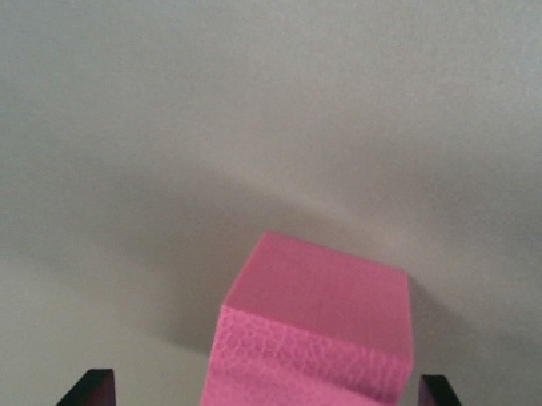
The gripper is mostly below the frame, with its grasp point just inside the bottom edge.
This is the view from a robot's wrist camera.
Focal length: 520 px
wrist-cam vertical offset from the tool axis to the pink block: up by 1.5 cm
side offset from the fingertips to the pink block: right by 1.4 cm
